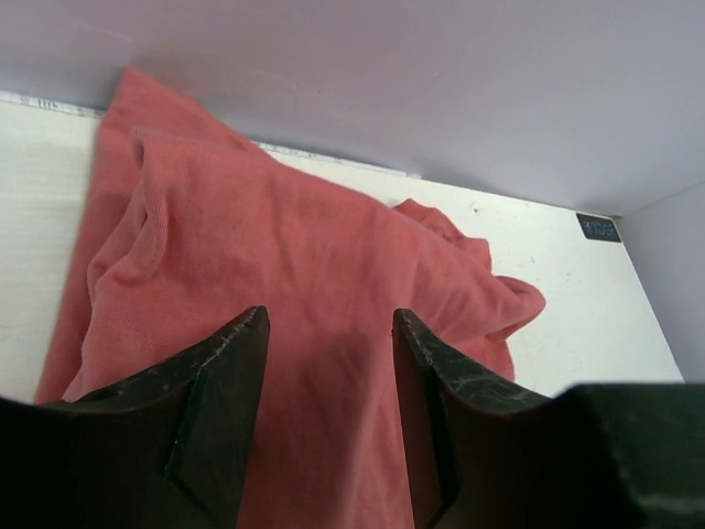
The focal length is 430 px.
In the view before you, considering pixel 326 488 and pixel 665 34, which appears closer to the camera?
pixel 326 488

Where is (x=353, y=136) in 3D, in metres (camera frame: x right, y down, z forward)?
(0.006, -0.091, 0.296)

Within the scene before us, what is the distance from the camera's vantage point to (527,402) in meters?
0.070

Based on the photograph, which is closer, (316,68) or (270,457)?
(270,457)

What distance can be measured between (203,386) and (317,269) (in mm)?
92

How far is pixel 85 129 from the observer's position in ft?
0.668

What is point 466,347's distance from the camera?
0.787 ft

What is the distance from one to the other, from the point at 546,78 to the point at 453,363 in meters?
0.252

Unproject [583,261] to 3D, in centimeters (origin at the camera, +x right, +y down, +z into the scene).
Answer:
(26.5, -0.8, 47.6)

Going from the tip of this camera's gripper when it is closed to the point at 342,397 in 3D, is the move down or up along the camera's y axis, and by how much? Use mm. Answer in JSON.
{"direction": "down", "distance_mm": 30}

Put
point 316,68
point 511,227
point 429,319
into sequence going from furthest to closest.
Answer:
point 511,227 → point 316,68 → point 429,319

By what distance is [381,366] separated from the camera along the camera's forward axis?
0.167 metres

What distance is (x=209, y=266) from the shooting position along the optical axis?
154 mm

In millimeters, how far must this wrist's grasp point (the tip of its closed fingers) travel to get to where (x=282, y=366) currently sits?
25

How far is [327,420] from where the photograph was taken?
0.154 m

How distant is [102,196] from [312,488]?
14.4 centimetres

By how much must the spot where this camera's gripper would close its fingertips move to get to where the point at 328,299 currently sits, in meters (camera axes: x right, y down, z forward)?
(-0.001, -0.005, 0.020)

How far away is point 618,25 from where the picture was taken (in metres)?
0.240

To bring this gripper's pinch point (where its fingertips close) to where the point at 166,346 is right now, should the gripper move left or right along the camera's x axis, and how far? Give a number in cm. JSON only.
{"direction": "left", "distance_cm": 5.3}

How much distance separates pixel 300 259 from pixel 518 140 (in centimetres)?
25.6

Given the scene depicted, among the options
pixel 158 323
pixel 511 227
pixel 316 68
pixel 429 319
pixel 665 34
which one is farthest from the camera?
pixel 511 227

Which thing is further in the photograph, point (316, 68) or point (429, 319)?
point (316, 68)

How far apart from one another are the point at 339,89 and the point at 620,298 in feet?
1.419

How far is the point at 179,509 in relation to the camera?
0.252 ft

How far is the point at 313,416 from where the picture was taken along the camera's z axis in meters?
0.153

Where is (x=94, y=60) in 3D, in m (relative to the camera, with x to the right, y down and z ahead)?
(-0.114, -0.095, 0.195)

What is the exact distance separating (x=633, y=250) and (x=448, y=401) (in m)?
0.662
